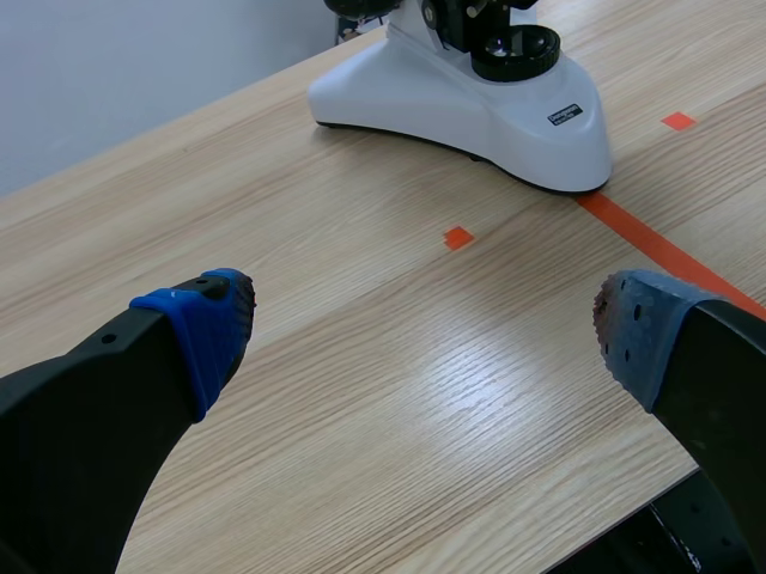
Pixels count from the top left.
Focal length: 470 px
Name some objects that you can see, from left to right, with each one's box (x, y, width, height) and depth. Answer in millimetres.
white microscope: [309, 0, 303, 194], 355 mm
orange tape: [444, 226, 30, 24], 358 mm
orange tape: [577, 193, 189, 127], 318 mm
orange tape: [662, 112, 35, 20], 388 mm

